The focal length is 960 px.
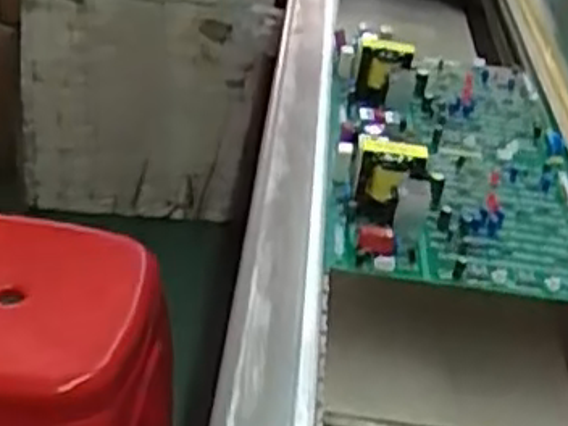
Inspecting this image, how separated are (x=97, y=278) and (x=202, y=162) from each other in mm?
811

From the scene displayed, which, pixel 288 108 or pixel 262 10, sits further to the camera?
pixel 262 10

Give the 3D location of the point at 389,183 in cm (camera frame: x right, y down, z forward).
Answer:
(6.7, -1.9, 60.8)

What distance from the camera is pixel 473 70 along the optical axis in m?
0.845

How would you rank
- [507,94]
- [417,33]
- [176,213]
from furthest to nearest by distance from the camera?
1. [176,213]
2. [417,33]
3. [507,94]

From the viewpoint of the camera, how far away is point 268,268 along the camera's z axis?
21.88 inches

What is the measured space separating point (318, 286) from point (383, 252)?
56mm

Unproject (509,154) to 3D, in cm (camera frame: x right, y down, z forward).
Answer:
(16.9, -4.4, 71.6)

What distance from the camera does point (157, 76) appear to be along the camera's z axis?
5.070 ft

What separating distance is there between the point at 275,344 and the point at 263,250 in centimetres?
8.7

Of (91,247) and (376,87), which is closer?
(376,87)

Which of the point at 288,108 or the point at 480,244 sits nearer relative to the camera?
the point at 480,244

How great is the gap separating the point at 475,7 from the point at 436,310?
70.0 centimetres

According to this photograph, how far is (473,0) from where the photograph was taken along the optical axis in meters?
1.308

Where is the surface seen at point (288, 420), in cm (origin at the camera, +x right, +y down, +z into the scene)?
(0.2, 9.8, 45.6)

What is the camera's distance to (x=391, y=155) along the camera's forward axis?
2.026 ft

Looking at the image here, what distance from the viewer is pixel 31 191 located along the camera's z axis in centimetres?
180.4

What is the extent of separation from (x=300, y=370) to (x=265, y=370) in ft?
0.061

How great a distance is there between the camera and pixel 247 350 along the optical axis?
487 mm

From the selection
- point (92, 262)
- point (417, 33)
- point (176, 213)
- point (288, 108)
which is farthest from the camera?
point (176, 213)

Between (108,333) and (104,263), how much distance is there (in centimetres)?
12.2

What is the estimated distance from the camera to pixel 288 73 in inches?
29.99

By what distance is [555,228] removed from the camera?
25.35 inches
